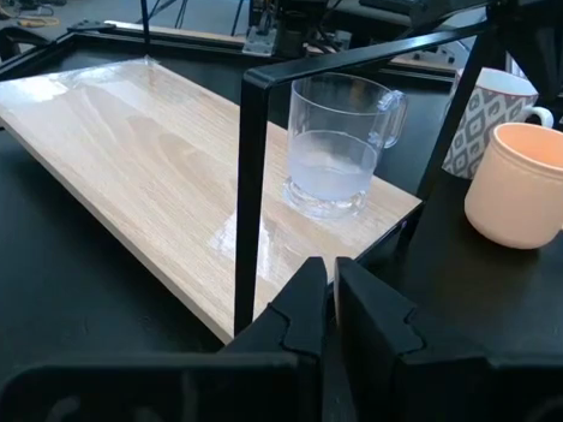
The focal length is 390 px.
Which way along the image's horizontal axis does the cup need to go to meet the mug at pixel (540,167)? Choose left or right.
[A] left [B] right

[B] right

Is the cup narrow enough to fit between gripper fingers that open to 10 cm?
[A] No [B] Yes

[B] Yes

